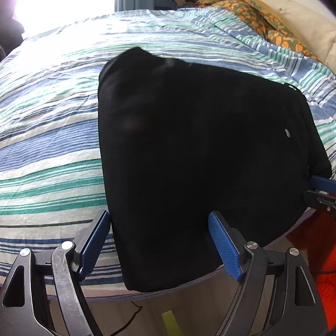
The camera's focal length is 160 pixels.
- I'd like the distance from the camera to the striped bedspread at 30,145. In cm, please. Reply in plain English.
- 16.4 centimeters or so.
- Point 266,98 and the black pants at 198,160: which one is nearer to the camera? Reply in plain English.
- Should be the black pants at 198,160.
- Which is nearer in depth, point 32,120 or point 195,238? Reply in plain English.
- Point 195,238.
- What's the camera depth reading for point 89,130? In cm, please. Reply in plain English.
- About 18.4 centimeters from the camera.
- Along the viewing direction, how far away is point 148,140? In cm, please. Reply in plain English.
- It's 12.7 centimeters away.
